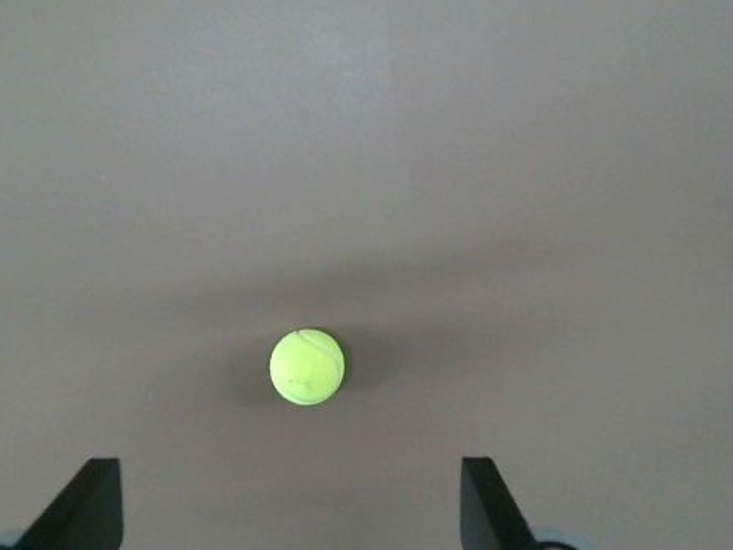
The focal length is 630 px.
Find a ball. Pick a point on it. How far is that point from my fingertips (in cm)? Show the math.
Where the fingertips would meet: pixel (292, 475), depth ≈ 16.4 cm
Ball: pixel (308, 368), depth ≈ 53.6 cm
Ahead = object depth - fingertip depth = 53.6 - 16.4 = 37.2 cm
Right of the fingertips ≈ -1.0 cm
Down from the fingertips ≈ 4.9 cm
Distance = √(ahead² + right² + down²) = √(37.2² + (-1.0)² + 4.9²) = 37.5 cm
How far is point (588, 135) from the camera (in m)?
0.532
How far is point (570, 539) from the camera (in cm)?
59.5
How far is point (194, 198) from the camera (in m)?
0.545
